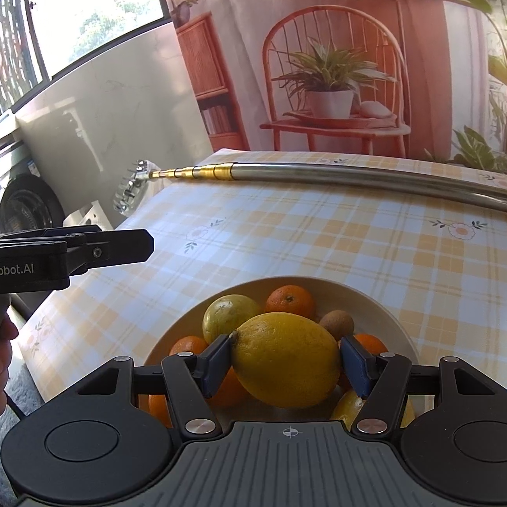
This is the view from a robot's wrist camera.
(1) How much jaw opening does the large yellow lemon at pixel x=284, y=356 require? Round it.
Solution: 5 cm
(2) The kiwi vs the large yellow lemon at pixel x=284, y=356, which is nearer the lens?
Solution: the large yellow lemon
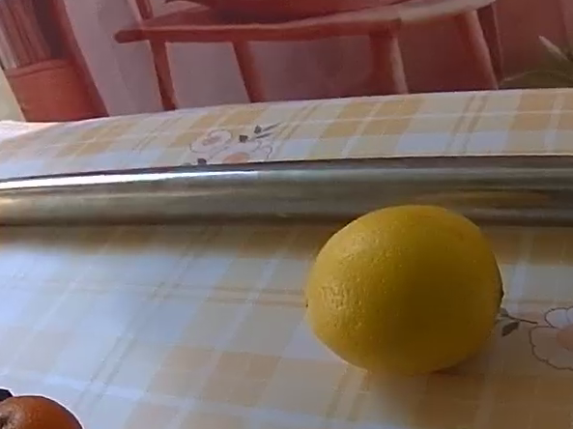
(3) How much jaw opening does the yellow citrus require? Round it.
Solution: 6 cm
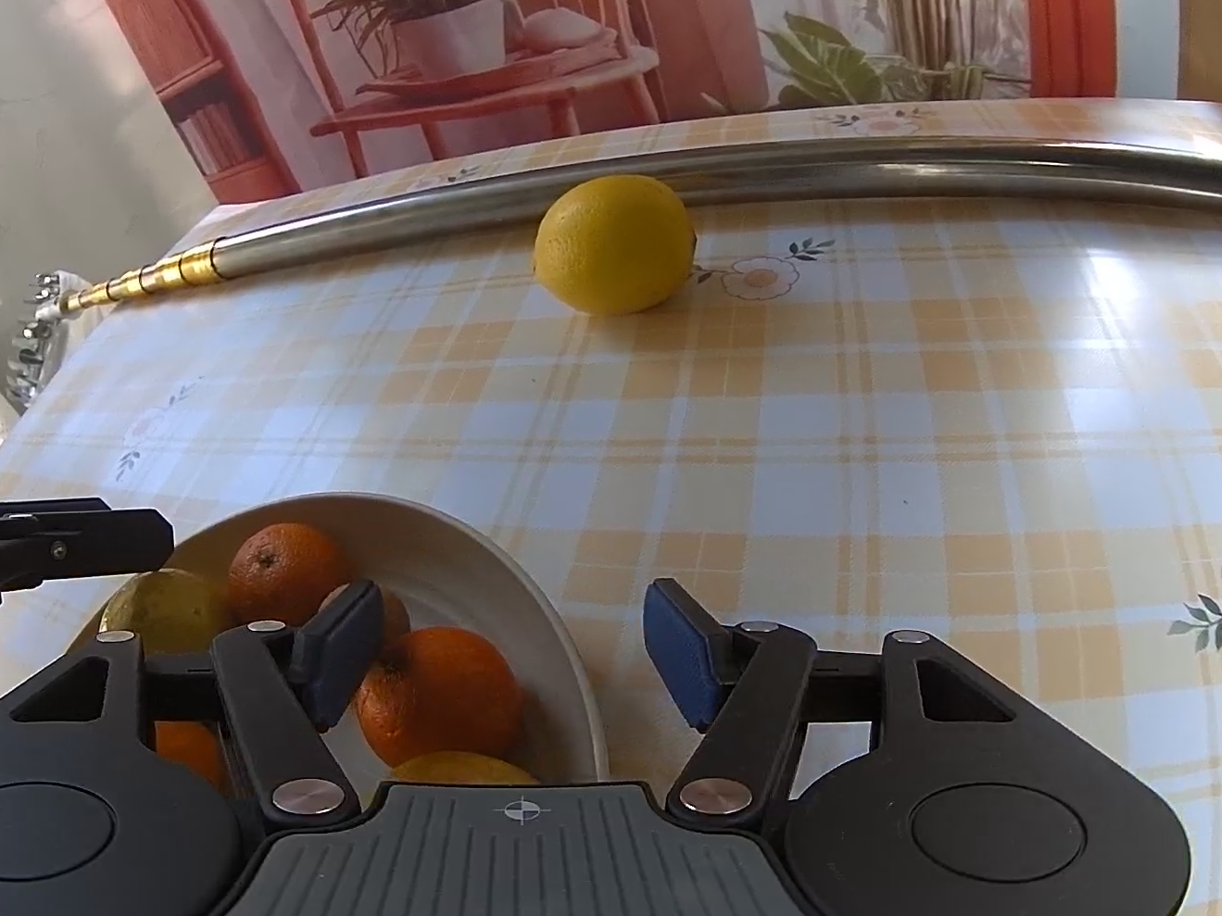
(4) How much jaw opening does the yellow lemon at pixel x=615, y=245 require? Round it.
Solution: 6 cm
